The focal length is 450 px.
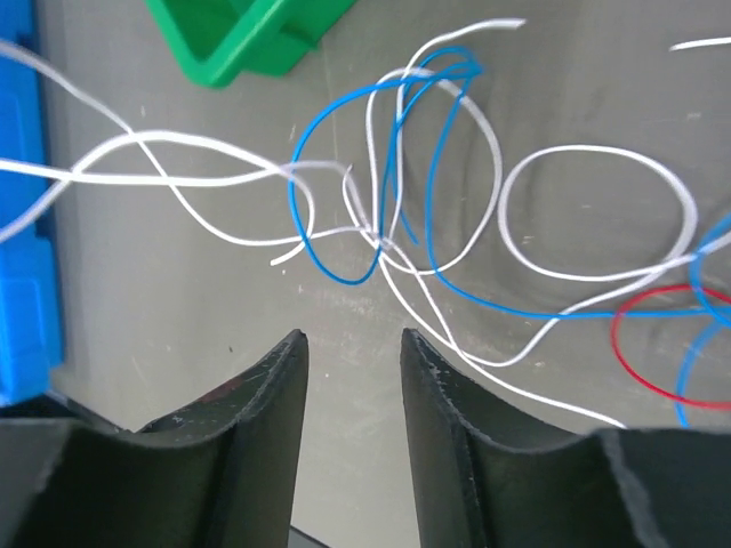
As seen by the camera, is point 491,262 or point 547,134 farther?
point 491,262

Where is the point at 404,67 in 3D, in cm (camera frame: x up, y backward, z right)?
(11.0, -23.3, 2.1)

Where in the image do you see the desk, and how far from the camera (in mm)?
(171, 308), 353 mm

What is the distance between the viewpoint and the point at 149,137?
333 mm

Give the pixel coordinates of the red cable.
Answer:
(615, 332)

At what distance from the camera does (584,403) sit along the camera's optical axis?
21.9 cm

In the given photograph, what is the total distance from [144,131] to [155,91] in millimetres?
31

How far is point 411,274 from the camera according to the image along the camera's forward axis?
0.25m

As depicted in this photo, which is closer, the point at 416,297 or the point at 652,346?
the point at 652,346

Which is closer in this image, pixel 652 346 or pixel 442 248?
pixel 652 346

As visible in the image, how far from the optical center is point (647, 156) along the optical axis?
0.623 feet

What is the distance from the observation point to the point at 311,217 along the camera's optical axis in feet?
0.91

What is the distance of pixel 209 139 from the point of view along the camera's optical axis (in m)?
0.30

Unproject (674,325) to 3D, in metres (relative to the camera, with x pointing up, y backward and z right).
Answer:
(-0.021, -0.196, 0.137)

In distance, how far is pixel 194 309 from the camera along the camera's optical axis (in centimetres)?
34.1

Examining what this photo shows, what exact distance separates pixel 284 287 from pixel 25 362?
283 millimetres

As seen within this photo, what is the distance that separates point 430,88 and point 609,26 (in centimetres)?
8.2

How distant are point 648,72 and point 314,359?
0.764 ft

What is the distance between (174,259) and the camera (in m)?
0.34

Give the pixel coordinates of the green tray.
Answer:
[217,45]
